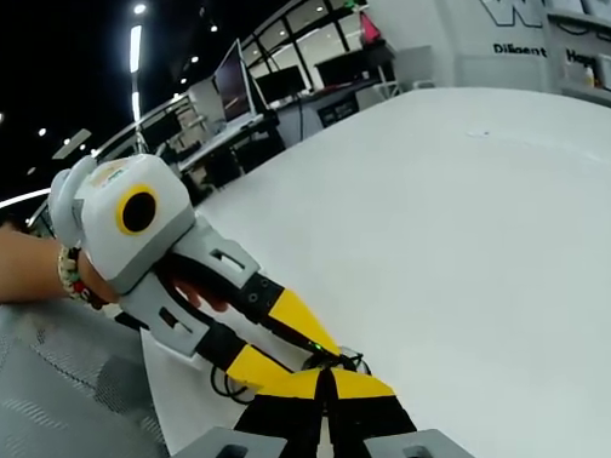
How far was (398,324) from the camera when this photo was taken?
0.157 metres

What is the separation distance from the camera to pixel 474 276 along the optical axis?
158 millimetres

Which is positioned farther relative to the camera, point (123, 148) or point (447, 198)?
point (123, 148)

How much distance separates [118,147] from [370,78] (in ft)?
15.080

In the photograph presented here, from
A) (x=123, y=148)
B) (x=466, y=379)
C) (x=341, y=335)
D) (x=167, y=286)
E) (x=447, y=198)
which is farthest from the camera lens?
(x=123, y=148)

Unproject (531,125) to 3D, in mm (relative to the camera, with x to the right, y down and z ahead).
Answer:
(435, -214, 324)

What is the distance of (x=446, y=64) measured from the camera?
1.624 meters

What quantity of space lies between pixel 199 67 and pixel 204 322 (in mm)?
5338

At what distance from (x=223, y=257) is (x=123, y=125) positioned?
551.0 centimetres

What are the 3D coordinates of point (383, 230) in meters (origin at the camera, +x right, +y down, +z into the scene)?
(0.077, 0.002, 0.244)

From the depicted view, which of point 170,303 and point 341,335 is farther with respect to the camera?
point 341,335

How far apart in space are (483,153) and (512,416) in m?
0.344

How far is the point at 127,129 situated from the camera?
3844 millimetres

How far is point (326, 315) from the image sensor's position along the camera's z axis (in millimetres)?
188

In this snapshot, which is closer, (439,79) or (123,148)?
(439,79)

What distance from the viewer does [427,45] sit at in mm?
1624

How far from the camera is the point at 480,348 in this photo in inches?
4.54

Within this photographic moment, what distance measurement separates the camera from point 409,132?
1.515 ft

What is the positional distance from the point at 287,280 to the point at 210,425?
0.149 meters

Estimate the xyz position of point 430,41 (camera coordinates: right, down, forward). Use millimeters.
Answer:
(1035, -1655, 1584)

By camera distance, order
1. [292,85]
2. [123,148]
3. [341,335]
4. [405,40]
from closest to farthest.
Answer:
[341,335]
[405,40]
[292,85]
[123,148]

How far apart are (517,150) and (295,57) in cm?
443.0

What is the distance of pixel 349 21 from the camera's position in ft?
8.787
